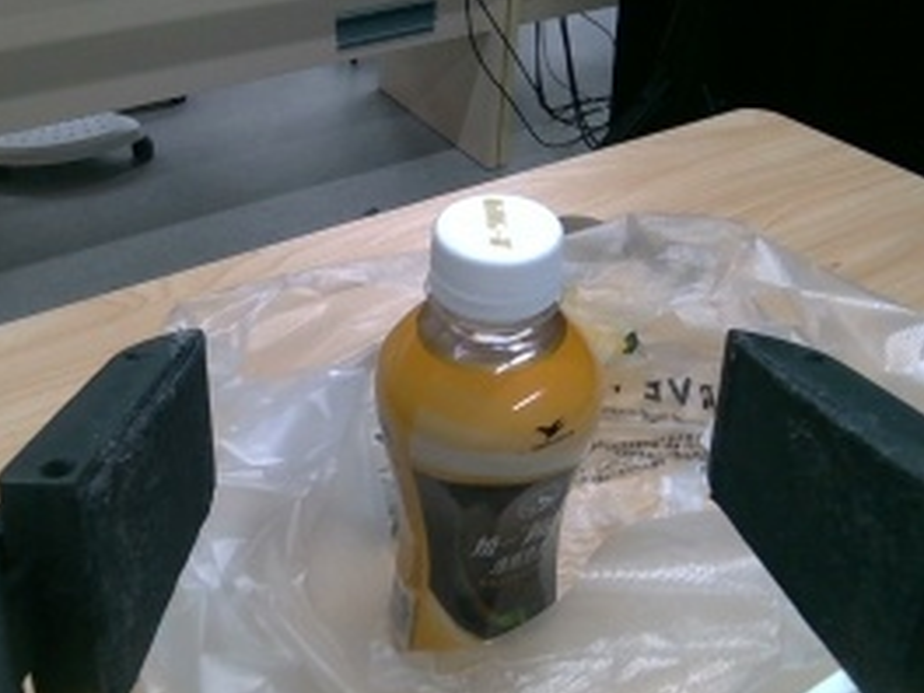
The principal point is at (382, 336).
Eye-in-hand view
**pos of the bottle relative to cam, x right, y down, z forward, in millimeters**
[24, 6, 175]

